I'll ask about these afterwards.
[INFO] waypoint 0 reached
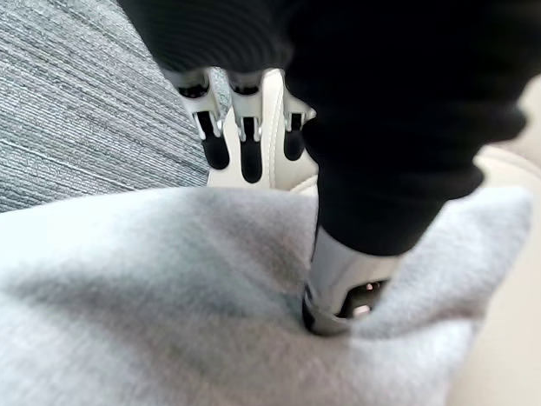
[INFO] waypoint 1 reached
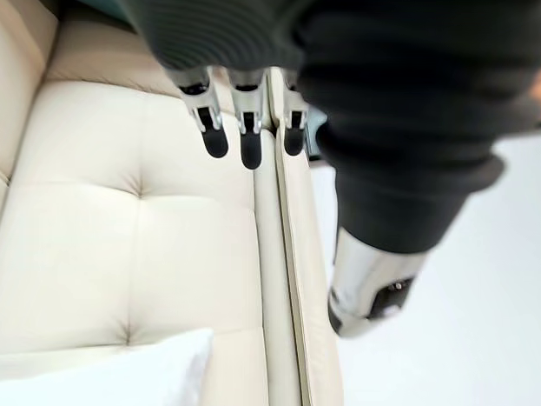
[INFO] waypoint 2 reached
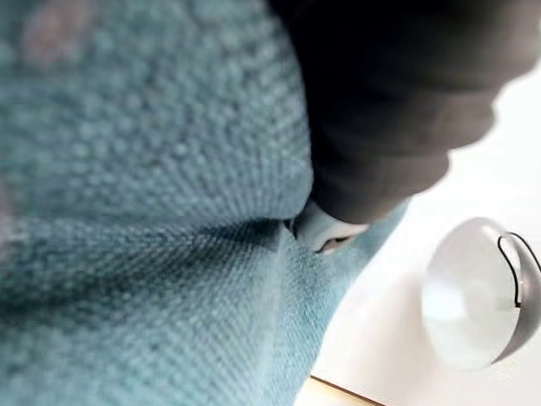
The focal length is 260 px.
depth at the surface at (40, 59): 4 cm
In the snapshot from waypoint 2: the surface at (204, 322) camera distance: 7 cm
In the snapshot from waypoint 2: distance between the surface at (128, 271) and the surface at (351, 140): 6 cm
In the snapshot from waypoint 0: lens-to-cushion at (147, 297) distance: 10 cm
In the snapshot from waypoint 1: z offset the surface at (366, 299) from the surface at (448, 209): 3 cm
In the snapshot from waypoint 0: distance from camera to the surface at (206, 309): 9 cm
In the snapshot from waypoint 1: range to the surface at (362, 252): 8 cm
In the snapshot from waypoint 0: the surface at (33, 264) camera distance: 10 cm
